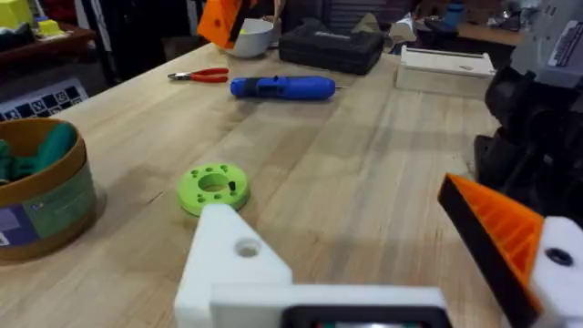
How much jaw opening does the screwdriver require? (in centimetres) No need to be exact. My estimate is 4 cm.
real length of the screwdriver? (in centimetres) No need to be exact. Probably 21 cm.
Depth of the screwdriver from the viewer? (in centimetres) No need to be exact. Roughly 64 cm from the viewpoint.
